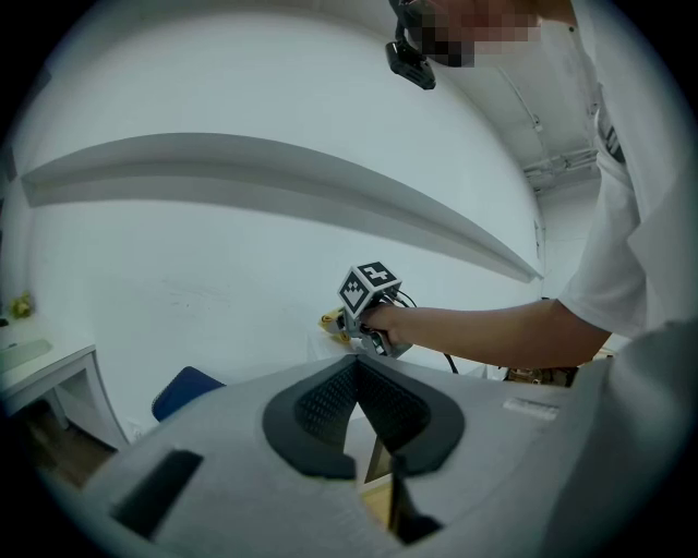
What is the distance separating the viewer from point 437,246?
0.808 metres

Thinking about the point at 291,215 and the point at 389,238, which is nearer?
the point at 291,215

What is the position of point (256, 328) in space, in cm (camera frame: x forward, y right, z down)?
(48.6, -30.6, 16.3)

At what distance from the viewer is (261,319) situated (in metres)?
0.493

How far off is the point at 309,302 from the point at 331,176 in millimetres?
446

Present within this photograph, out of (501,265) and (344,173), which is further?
(501,265)

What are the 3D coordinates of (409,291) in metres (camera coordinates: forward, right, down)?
(0.725, 0.272, 0.058)

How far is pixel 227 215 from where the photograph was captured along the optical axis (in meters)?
0.449

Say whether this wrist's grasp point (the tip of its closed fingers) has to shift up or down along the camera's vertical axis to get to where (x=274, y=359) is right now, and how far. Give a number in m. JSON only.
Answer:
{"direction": "down", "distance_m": 0.222}

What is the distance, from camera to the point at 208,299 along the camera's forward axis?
0.428 metres

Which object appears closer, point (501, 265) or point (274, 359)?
point (274, 359)

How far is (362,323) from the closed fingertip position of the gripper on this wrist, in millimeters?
178

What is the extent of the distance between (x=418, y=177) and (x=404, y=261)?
0.351 metres

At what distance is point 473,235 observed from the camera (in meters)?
0.847

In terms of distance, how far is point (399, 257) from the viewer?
706mm

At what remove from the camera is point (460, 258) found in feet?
2.928

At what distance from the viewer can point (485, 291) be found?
1.030 m

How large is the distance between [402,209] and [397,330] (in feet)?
2.055

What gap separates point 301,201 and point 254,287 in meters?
0.339

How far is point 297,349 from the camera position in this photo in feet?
1.752

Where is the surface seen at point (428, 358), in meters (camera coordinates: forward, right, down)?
(0.775, 0.413, 0.420)

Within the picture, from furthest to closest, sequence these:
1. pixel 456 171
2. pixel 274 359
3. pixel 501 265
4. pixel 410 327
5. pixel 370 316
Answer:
pixel 501 265 > pixel 456 171 > pixel 274 359 > pixel 370 316 > pixel 410 327

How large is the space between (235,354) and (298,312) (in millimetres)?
263

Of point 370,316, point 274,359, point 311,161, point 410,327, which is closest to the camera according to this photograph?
point 410,327

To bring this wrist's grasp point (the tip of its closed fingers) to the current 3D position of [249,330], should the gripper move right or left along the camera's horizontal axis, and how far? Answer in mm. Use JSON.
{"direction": "left", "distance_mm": 337}

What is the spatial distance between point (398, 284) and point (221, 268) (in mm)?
522

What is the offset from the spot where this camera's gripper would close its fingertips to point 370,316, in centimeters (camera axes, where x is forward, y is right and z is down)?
(16.8, 2.7, 1.2)
